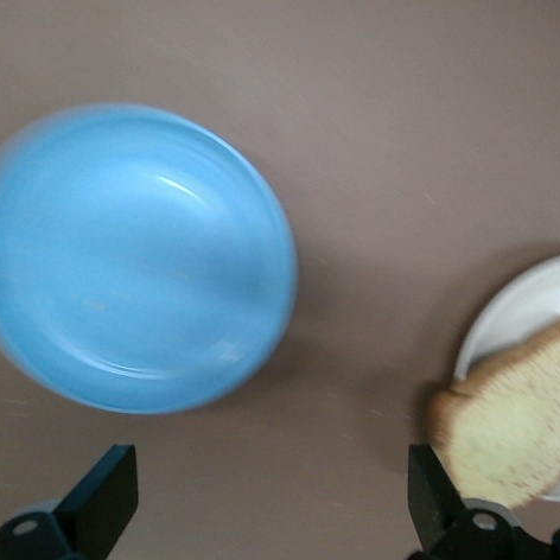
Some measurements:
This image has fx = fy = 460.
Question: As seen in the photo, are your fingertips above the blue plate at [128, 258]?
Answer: No.

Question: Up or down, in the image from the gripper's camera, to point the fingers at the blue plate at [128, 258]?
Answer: Up.

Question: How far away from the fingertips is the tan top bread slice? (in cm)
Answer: 24.1 cm.

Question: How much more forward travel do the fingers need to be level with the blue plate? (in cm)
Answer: 15.1 cm.

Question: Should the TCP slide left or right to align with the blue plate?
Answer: Left.

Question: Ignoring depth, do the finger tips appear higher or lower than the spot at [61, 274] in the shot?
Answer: Lower.

